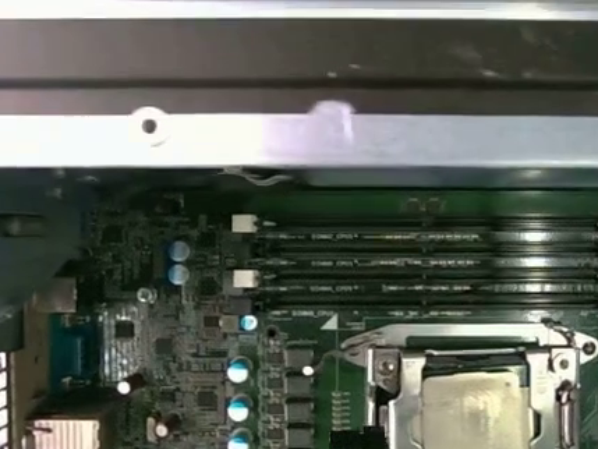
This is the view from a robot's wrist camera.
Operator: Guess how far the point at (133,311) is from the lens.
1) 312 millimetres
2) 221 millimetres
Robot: 2) 221 millimetres
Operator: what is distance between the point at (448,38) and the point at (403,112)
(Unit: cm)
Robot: 1.1 centimetres
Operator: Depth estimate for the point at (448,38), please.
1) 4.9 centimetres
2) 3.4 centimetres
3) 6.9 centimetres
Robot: 3) 6.9 centimetres
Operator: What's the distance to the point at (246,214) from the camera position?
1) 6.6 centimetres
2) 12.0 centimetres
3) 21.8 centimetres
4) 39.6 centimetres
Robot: 3) 21.8 centimetres
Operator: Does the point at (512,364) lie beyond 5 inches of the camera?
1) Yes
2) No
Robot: 1) Yes
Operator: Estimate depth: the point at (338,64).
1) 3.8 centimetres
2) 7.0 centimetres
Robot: 2) 7.0 centimetres
